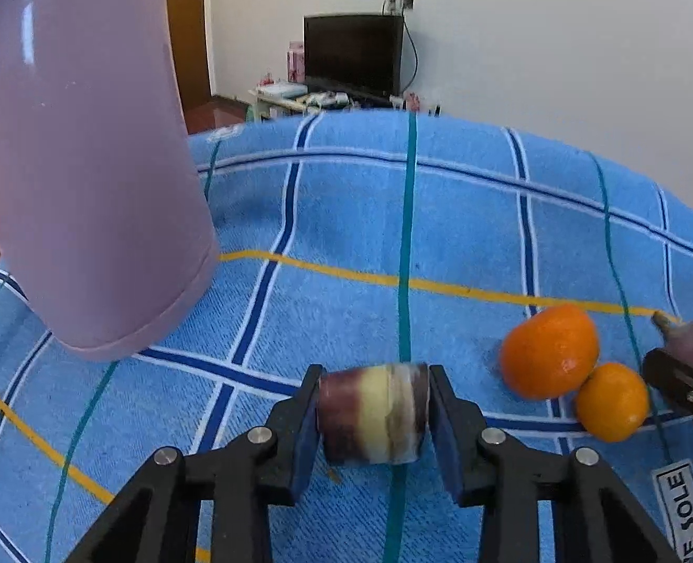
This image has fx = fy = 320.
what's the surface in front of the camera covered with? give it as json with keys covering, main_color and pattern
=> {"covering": "cloth", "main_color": "blue", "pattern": "striped plaid"}
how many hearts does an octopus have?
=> an octopus has three hearts.
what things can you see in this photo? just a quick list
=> two orange fruits, a lilac cylinder, a brown and yellow object in the gripper, a blue striped cloth, a black screen
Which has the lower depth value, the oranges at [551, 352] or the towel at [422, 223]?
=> Pretty sure it's the oranges.
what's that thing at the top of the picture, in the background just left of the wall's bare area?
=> a black tv or monitor
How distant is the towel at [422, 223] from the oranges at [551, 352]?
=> That's roughly 10.8 centimetres.
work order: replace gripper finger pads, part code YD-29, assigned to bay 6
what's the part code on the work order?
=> YD-29
